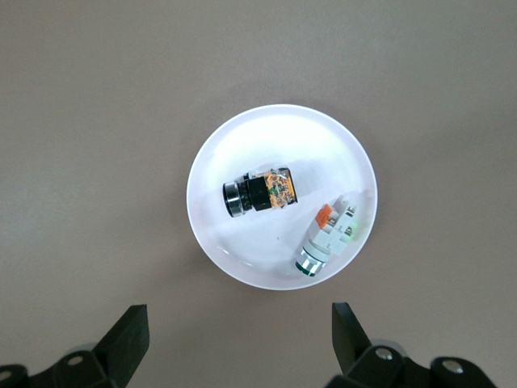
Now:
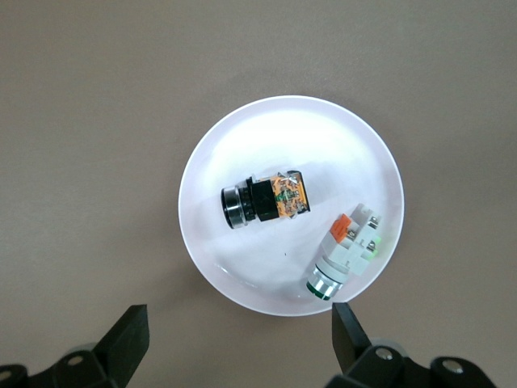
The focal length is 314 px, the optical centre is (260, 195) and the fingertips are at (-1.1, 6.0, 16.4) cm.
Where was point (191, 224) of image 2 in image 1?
[197, 213]
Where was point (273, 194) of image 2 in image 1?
[267, 188]
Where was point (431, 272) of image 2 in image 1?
[401, 252]
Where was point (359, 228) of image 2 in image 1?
[338, 216]
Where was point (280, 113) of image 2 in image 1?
[273, 119]
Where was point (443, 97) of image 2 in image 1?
[413, 103]
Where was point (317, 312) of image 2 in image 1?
[305, 286]
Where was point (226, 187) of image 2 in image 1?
[227, 182]
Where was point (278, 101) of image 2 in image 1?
[271, 109]
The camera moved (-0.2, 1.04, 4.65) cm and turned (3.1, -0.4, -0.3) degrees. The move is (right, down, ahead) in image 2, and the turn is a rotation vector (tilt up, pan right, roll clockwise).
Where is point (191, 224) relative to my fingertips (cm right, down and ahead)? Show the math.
Same point in image 1: (197, 213)
Lens distortion: small
Without the rotation = (197, 213) rotated by (-3.1, 0.4, 0.3) degrees = (199, 230)
Shift in x = 199 - 191 = 8 px, too small to triangulate
Depth by eye ~ 26.9 cm
Right of the camera = (x - centre x) * depth / focal length = (191 - 260) * 26.9 / 314 = -5.9 cm
Down from the camera = (y - centre y) * depth / focal length = (224 - 195) * 26.9 / 314 = 2.5 cm
From the fingertips = (right, down, depth) - fingertips = (-5.9, 2.5, 26.9) - (-1.1, 6.0, 16.4) = (-4.8, -3.5, 10.5) cm
Between the fingers? no
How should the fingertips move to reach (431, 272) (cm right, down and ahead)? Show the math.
Same point in image 1: (401, 252)
Lens distortion: small
Without the rotation = (401, 252) rotated by (-3.1, 0.4, 0.3) degrees = (405, 271)
Shift in x = 405 - 431 = -26 px
Pixels from centre = 405 - 260 = 145 px
Depth = (focal length * move right - pixels from centre * move ahead) / shift = (314 * (-0.2) - 145 * 4.65) / (-26) = (-62.8 - 674.25) / (-26) = -737.05 / (-26) = 28.3 cm
Right of the camera ~ 15.7 cm
Down from the camera ~ 7.0 cm
From the fingertips = (right, down, depth) - fingertips = (15.7, 7.0, 28.3) - (-1.1, 6.0, 16.4) = (16.8, 1.0, 11.9) cm
Between the fingers? no
